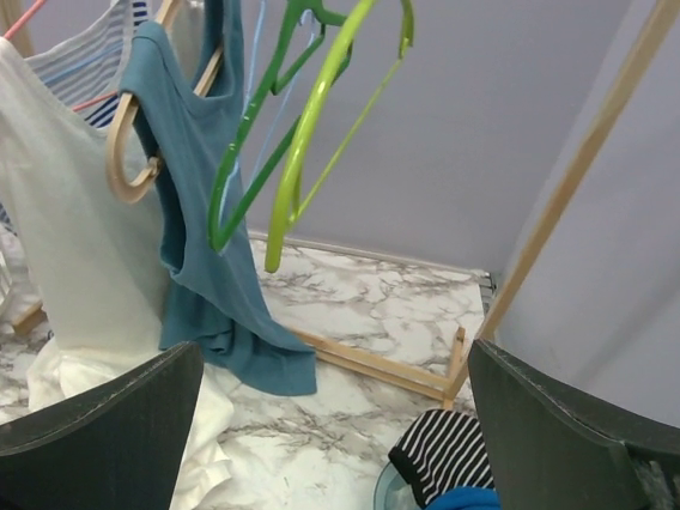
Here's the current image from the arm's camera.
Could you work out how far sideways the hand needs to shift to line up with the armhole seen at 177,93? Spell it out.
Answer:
Left one hundred forty-seven millimetres.
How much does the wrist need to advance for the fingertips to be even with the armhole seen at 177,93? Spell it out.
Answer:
Three hundred twenty millimetres.
